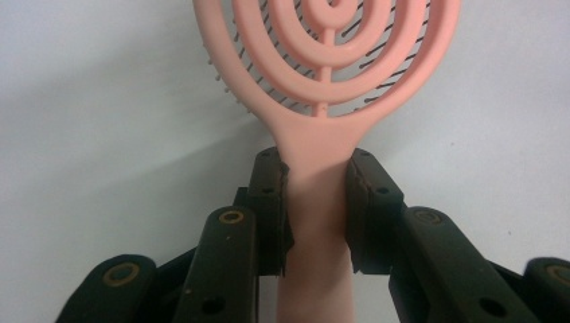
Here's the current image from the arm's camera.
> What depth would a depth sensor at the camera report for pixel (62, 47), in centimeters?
around 12.7 cm
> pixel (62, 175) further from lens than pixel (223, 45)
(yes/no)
yes
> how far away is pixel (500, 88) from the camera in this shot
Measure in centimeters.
around 14.2 cm
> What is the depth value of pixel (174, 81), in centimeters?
around 13.0 cm
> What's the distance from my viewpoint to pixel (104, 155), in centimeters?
around 12.5 cm
